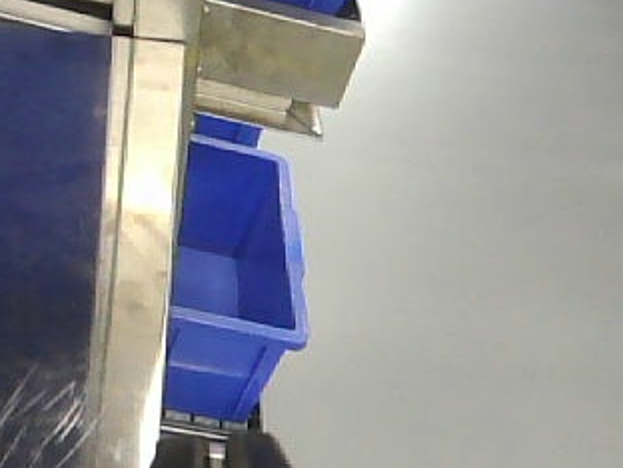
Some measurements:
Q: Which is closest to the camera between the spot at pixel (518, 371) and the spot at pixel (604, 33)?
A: the spot at pixel (518, 371)
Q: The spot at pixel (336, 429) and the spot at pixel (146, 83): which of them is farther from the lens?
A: the spot at pixel (336, 429)
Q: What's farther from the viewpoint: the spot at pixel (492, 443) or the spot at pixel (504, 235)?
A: the spot at pixel (504, 235)
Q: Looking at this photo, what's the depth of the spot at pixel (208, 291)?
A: approximately 4.5 feet
